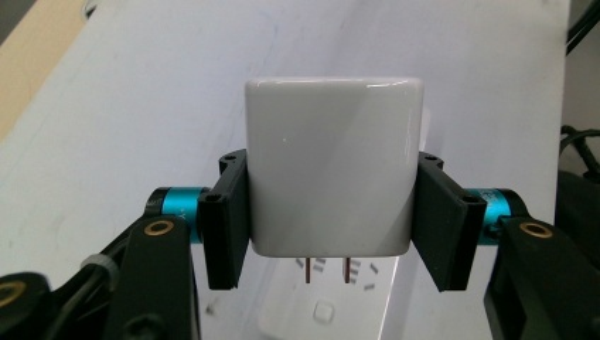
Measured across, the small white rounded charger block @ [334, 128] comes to 5.2 centimetres.
